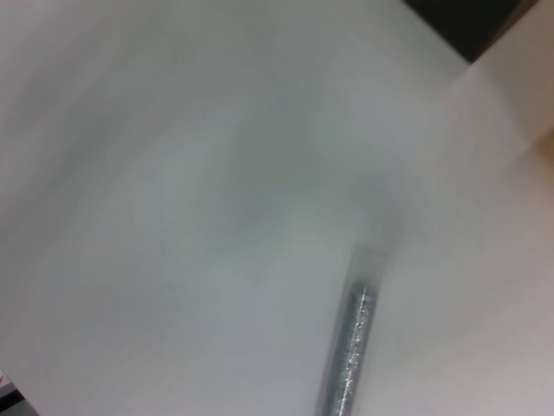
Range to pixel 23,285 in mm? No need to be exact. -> Roughly 306 mm from the viewpoint.
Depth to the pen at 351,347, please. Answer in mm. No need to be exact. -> 279 mm or so.
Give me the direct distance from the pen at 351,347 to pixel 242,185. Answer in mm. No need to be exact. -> They're about 104 mm apart.
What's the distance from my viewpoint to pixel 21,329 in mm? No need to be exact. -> Roughly 306 mm.
